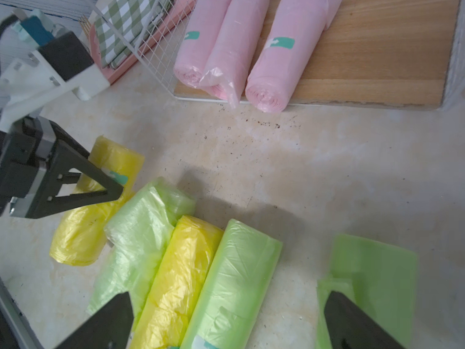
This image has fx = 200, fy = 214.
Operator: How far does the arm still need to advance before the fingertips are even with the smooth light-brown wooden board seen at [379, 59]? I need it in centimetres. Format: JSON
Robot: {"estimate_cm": 15.4}
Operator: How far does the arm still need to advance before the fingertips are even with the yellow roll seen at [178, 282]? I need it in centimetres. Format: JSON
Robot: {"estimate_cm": 5.7}
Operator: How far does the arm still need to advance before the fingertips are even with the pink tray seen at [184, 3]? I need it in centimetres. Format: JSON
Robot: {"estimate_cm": 38.5}
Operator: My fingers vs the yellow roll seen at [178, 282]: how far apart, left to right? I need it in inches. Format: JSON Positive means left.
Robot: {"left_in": 1.8}
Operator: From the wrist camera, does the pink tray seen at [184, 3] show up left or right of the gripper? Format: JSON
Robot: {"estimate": "left"}
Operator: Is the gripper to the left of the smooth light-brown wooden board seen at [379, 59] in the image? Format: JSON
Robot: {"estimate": true}
